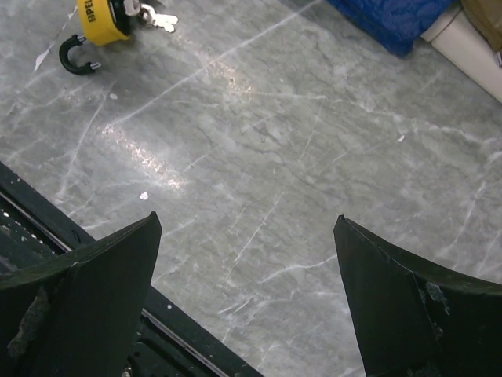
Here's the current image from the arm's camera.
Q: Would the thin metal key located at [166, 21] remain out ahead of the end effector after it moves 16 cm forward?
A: yes
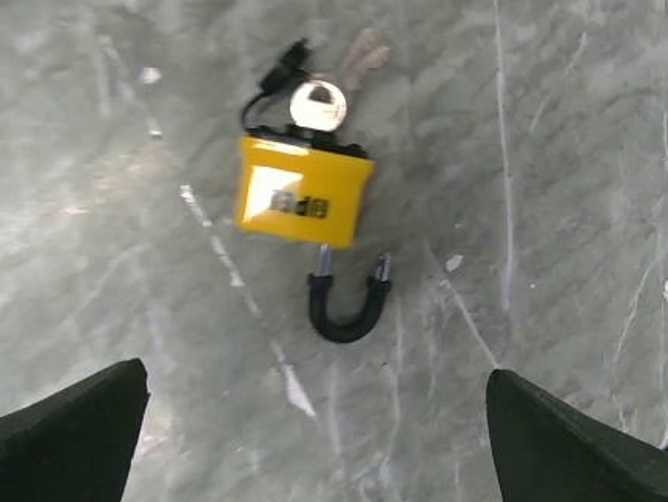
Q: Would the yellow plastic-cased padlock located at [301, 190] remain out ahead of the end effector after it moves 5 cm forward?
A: yes
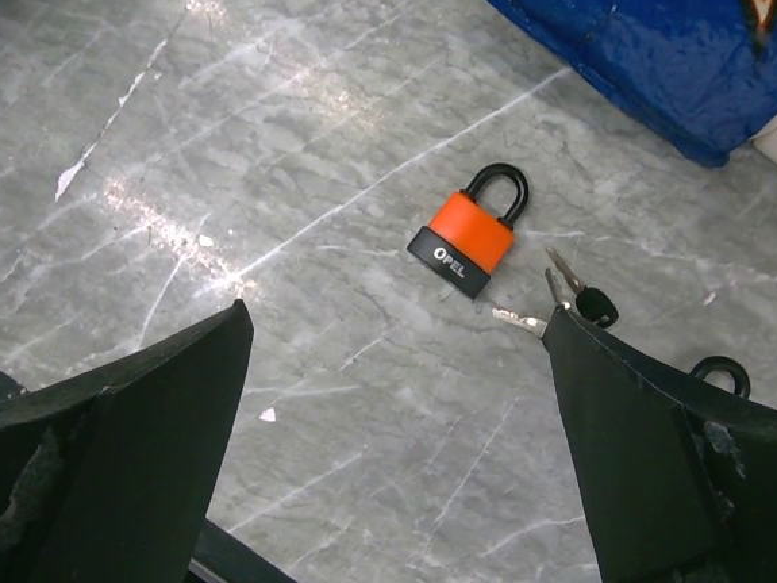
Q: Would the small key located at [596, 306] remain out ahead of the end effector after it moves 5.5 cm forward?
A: yes
